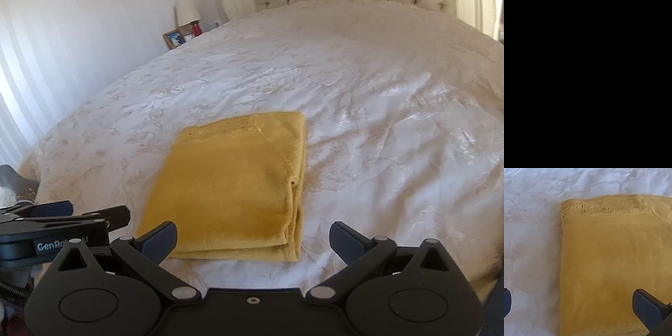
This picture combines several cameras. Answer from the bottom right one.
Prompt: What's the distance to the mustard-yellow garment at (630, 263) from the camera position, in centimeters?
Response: It's 26.6 cm away.

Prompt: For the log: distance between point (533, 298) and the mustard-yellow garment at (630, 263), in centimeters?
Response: Close to 12.4 cm.

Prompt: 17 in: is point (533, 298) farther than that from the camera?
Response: no

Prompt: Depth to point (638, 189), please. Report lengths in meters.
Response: I'd say 0.429 m.

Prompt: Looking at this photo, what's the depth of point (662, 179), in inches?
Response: It's 18.8 in away.

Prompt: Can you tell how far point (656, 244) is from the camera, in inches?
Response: About 11.2 in from the camera.

